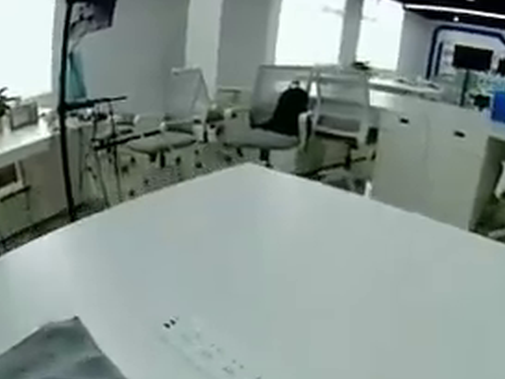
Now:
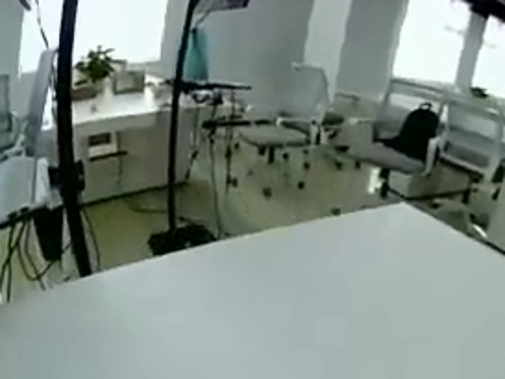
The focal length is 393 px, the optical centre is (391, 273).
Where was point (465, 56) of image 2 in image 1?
[345, 34]
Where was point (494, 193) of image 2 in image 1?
[372, 154]
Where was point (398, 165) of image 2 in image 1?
[275, 144]
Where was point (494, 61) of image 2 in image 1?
[376, 35]
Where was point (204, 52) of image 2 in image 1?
[81, 74]
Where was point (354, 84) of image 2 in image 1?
[233, 78]
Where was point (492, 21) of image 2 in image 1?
out of view
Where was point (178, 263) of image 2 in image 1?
[60, 235]
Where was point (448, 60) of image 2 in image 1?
[329, 40]
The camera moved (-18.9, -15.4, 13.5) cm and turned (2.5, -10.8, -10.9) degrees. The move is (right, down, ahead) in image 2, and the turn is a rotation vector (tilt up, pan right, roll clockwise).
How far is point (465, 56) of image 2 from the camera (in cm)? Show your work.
Same point in image 1: (345, 34)
Lens distortion: too large to triangulate
Depth by eye ≈ 563.8 cm
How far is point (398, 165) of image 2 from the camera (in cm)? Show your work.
Same point in image 1: (275, 144)
Lens distortion: too large to triangulate
Depth by eye ≈ 232.8 cm
